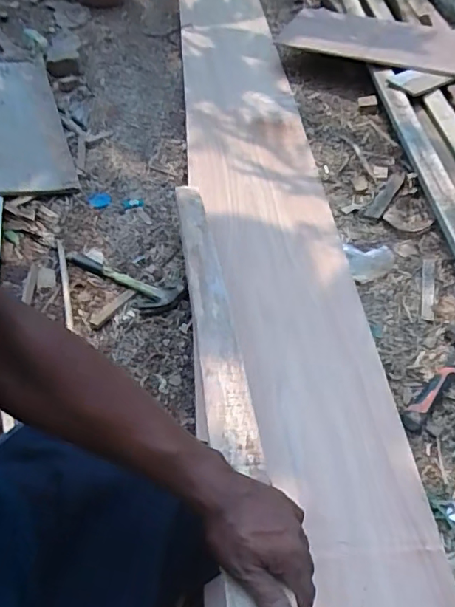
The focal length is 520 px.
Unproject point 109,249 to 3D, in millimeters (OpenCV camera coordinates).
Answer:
(-273, -126, 1221)

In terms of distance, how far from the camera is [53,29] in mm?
2222

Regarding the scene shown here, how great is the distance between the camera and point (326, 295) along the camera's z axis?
1090 millimetres

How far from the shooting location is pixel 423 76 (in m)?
1.536

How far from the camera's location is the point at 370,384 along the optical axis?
91.8cm

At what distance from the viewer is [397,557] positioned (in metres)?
0.712

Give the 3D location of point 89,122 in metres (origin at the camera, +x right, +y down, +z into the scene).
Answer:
(-0.436, -0.572, 1.654)

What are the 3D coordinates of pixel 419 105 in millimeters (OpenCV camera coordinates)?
(558, -577, 1494)

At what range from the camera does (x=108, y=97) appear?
1764 millimetres

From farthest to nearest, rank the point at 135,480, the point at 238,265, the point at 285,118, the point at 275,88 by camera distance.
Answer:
the point at 275,88
the point at 285,118
the point at 238,265
the point at 135,480

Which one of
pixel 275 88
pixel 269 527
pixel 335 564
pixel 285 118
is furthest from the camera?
pixel 275 88

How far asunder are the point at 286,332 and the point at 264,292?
12.8cm

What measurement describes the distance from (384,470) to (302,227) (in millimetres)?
609

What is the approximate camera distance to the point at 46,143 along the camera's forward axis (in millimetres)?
1527

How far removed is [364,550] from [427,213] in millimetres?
831

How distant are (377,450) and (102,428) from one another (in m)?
0.549

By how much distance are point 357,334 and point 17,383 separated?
72.9cm

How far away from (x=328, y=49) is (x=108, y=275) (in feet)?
3.842

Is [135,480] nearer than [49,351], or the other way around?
[49,351]

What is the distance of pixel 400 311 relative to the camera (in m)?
1.098

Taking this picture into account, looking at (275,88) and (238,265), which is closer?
(238,265)

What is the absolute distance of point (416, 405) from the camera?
90.8 cm

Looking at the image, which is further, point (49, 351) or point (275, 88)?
point (275, 88)
